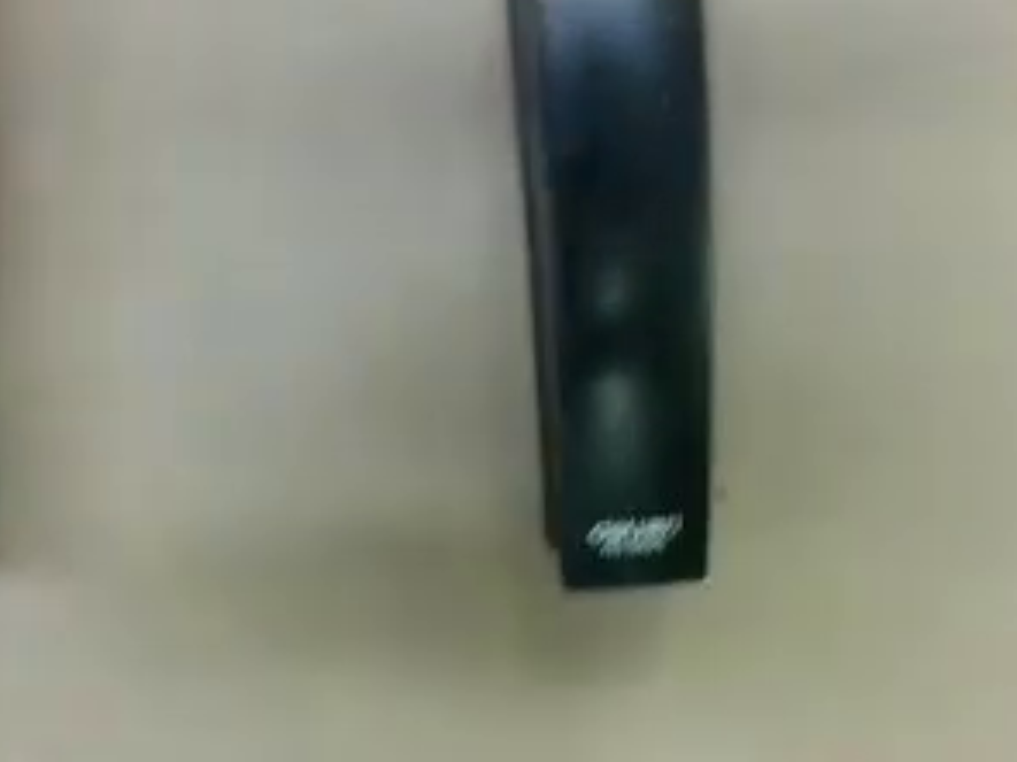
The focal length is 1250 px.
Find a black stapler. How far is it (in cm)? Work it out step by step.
Pixel: (608, 274)
Opposite edges: (527, 273), (713, 260)
Span in pixels = sqrt((713 - 527)^2 + (273 - 260)^2) = 186 px
Physical span: about 3.1 cm
Distance from the camera = focal length * physical span / span in pixels = 1250 * 3.1 / 186 = 20.8 cm
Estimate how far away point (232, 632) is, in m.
0.274
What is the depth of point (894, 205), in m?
0.237
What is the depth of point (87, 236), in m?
0.252
